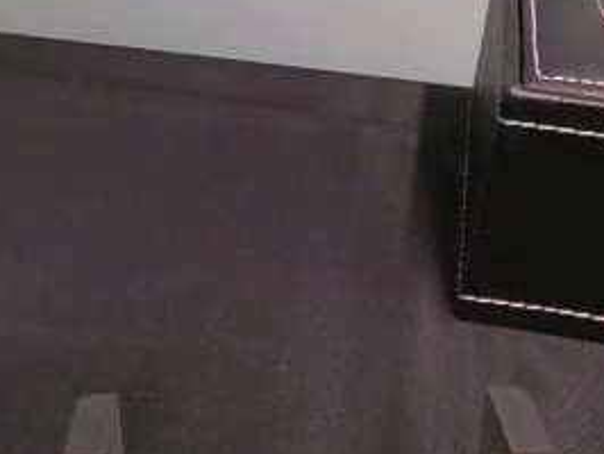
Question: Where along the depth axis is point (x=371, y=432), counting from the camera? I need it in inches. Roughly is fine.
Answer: About 11 inches.

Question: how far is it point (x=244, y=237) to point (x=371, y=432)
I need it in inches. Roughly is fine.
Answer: About 4 inches.

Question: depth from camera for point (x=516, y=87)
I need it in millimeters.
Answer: About 258 millimeters.

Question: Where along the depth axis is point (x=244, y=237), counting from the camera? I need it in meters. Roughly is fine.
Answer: About 0.35 meters.

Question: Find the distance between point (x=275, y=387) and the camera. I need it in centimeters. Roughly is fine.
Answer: About 29 centimeters.

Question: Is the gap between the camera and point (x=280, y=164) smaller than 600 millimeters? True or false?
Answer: True.

